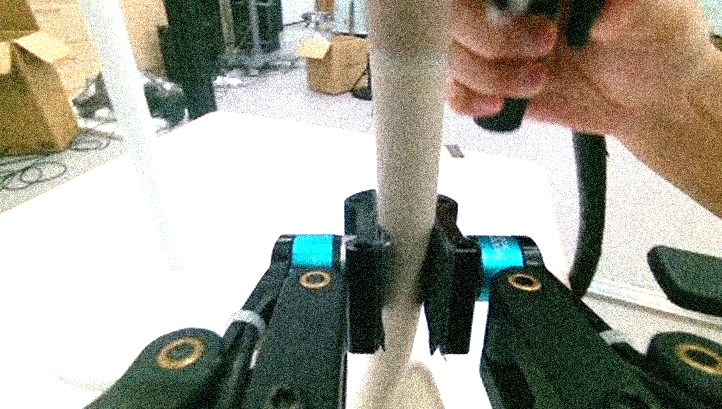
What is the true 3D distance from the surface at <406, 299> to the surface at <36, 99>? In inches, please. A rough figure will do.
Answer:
84 inches
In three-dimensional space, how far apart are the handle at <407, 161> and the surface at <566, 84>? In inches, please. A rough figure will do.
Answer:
6 inches
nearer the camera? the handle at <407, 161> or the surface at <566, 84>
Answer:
the handle at <407, 161>
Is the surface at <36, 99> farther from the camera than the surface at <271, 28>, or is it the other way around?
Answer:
the surface at <271, 28>
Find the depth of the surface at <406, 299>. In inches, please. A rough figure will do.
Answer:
4 inches
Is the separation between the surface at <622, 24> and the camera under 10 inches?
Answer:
yes
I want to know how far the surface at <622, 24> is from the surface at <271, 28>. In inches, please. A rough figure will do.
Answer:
150 inches
